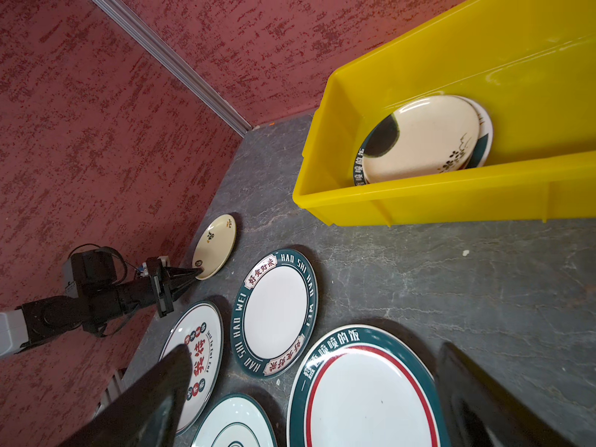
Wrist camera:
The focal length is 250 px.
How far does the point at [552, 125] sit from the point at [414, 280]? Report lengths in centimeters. About 21.5 cm, straight-line.
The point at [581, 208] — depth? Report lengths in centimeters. Around 20.3 cm.
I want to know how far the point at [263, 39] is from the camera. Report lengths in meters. The camera is 0.520 m from the point at [263, 39].
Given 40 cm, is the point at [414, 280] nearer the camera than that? Yep.
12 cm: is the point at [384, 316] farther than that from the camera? Yep.
